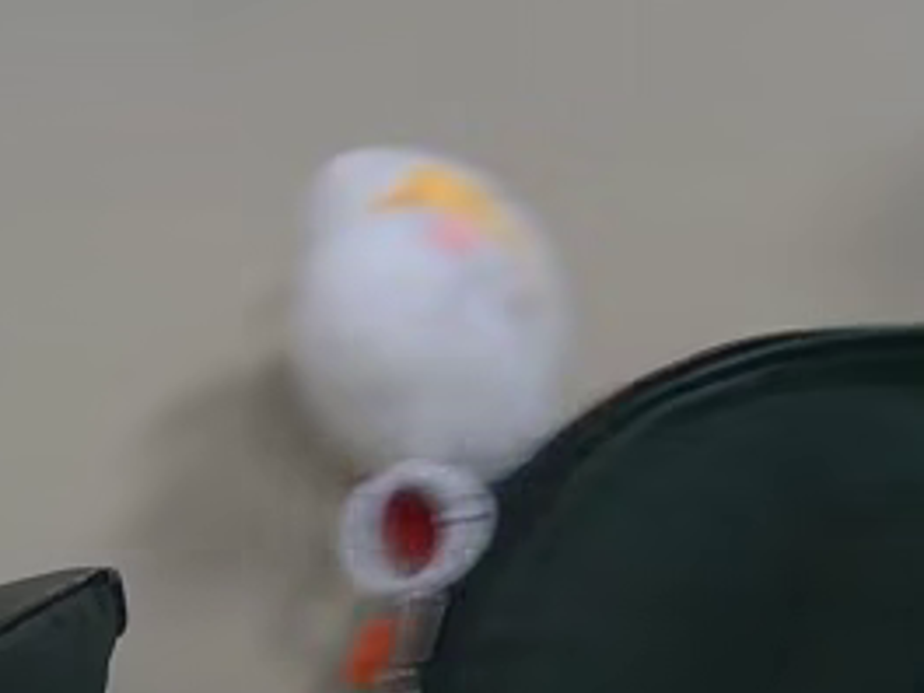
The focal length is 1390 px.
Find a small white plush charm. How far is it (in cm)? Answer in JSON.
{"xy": [432, 292], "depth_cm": 20.9}
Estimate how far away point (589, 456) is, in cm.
22.9
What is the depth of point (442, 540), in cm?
21.0
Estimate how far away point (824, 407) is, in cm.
23.6
